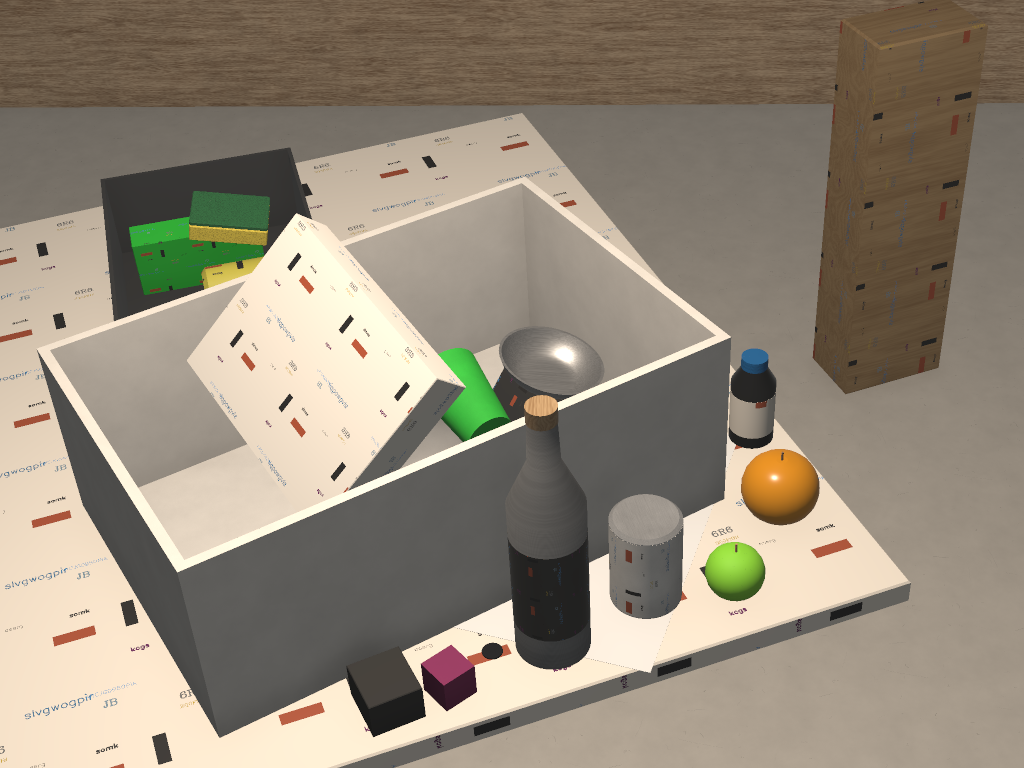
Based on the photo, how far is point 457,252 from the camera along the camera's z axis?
184.0 cm

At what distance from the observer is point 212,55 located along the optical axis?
4.010 metres

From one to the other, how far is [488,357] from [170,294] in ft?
1.519

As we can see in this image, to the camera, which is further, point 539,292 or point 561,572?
point 539,292

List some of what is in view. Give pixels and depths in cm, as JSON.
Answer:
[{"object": "box", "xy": [386, 691], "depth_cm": 145.6}, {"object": "bowl", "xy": [550, 361], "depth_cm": 170.2}]

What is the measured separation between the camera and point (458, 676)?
4.832 feet

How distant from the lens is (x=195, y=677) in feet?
4.824

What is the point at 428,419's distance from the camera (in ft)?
4.929

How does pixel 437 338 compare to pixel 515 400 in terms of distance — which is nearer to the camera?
pixel 515 400

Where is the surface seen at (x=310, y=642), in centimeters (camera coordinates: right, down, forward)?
(-19.2, 24.6, 147.4)

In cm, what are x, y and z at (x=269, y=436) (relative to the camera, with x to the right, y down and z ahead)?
(-24.6, 5.3, 157.0)

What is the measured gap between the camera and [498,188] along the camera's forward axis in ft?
6.006

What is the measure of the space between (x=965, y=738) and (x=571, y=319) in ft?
3.235

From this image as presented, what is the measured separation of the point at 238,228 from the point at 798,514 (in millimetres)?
818

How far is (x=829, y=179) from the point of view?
2834 mm

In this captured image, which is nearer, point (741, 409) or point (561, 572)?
point (561, 572)

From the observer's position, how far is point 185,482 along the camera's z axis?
5.809ft

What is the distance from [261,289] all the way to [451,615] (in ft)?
1.282
